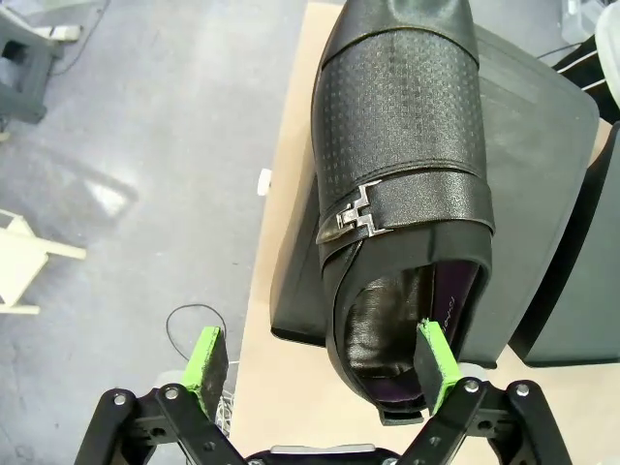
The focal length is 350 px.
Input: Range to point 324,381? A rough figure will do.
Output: 33 centimeters
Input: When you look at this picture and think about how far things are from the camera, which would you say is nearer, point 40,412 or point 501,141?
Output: point 501,141
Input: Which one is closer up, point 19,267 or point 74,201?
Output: point 19,267
